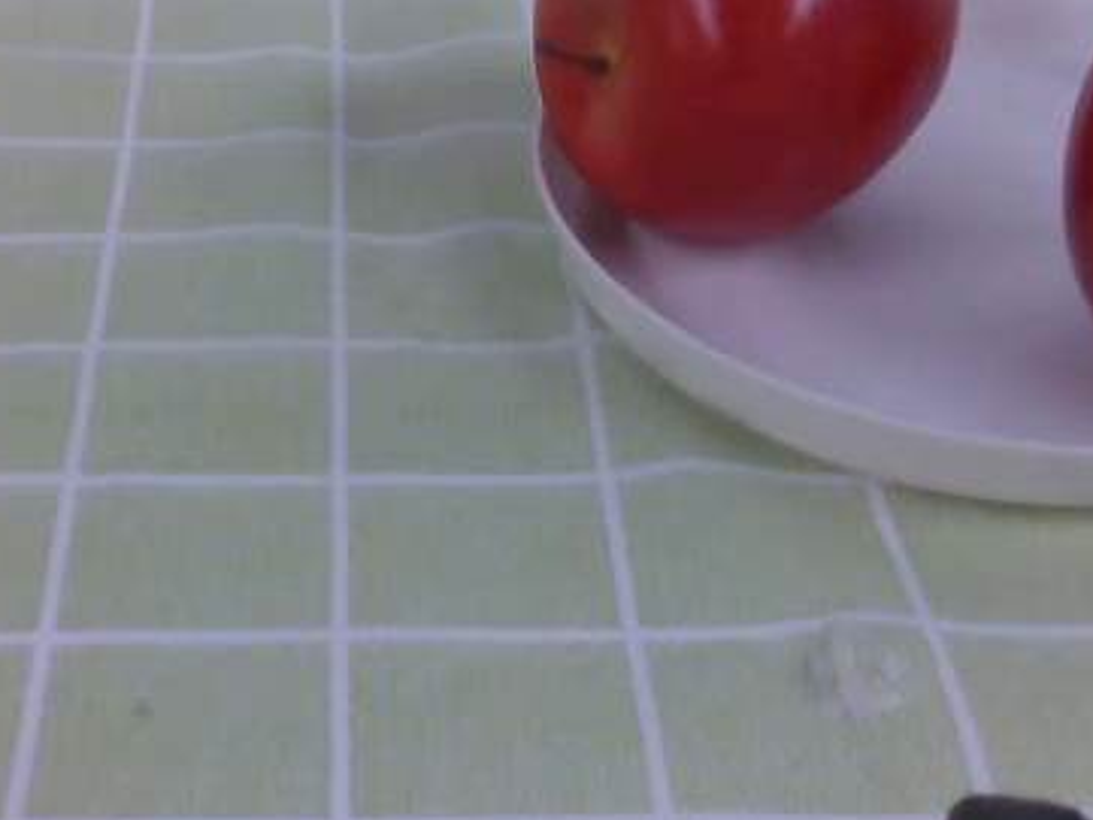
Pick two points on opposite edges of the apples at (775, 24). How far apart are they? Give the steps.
Real span ≈ 7.9 cm
Edges: (534, 24), (958, 24)
Span in the image = 958 − 534 = 424 px
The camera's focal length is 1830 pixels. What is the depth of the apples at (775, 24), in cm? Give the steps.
Depth = focal length × real span ÷ span in the image = 1830 × 7.9 ÷ 424 = 34.1 cm
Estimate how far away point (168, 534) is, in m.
0.313
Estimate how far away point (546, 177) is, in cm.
37.3
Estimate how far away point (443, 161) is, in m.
0.405
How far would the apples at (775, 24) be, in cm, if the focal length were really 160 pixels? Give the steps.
Depth = focal length × real span ÷ span in the image = 160 × 7.9 ÷ 424 = 3.0 cm
